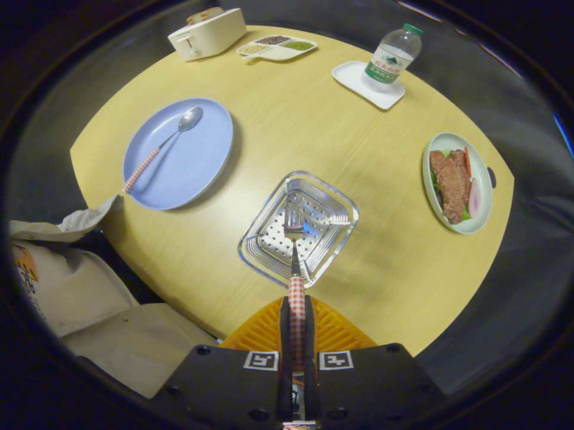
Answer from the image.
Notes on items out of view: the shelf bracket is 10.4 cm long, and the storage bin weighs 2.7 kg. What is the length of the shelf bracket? The shelf bracket is 10.4 cm long.
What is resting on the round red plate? The round plate is blue; a spoon is on it.
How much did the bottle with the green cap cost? The photo can't show what the bottle cost.
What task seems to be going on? Moving a fork to or from the metal tray.
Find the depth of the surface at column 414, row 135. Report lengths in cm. Around 26.8 centimeters.
